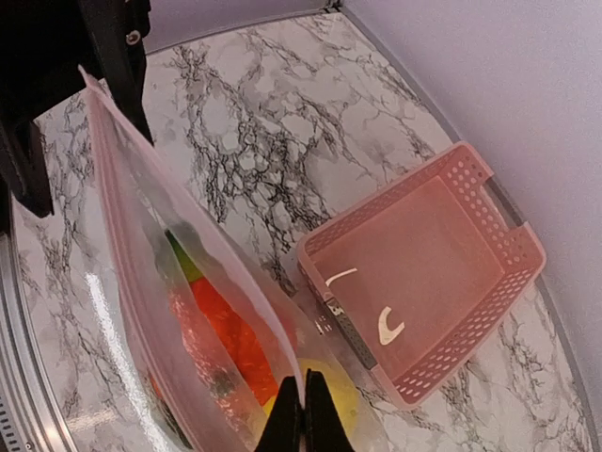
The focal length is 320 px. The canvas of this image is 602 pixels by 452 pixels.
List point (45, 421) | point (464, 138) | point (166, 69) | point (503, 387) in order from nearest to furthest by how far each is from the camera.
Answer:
point (45, 421) < point (503, 387) < point (166, 69) < point (464, 138)

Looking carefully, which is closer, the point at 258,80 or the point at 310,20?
the point at 258,80

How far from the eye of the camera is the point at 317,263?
396 mm

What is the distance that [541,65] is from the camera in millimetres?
323

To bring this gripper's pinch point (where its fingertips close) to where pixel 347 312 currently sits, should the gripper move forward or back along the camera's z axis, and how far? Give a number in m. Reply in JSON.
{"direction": "forward", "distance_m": 0.285}

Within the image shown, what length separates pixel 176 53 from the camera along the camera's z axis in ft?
1.652

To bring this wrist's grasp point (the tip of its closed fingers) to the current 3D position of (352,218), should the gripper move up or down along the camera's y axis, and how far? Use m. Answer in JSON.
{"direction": "up", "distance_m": 0.056}

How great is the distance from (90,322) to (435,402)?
17.65 inches

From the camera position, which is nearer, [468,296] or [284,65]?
[468,296]

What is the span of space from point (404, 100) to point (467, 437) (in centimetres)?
54.6

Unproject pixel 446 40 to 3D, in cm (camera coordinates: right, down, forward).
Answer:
(26.4, -31.7, 45.7)

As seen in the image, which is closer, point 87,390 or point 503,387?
point 87,390

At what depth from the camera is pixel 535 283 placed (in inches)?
16.88

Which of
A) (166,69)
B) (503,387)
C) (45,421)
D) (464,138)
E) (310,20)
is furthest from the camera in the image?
(310,20)

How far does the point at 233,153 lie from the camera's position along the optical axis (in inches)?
17.35

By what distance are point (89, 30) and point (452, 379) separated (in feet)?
1.572

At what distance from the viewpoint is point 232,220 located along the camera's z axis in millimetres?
405

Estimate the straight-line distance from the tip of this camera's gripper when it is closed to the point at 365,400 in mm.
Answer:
309

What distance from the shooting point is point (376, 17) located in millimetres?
576

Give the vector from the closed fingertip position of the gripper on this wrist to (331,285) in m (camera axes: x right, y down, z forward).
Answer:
(0.043, 0.024, 0.295)

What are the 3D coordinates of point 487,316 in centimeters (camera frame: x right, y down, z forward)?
(24.0, 11.5, 34.1)

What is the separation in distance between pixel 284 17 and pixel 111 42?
2.096 feet

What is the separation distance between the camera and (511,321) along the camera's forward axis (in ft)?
1.314

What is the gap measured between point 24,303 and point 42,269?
0.182ft

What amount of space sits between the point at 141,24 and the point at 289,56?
45.1cm

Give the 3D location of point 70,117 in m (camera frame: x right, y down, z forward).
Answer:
(-0.375, -0.177, 0.433)

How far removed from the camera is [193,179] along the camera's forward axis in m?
0.419
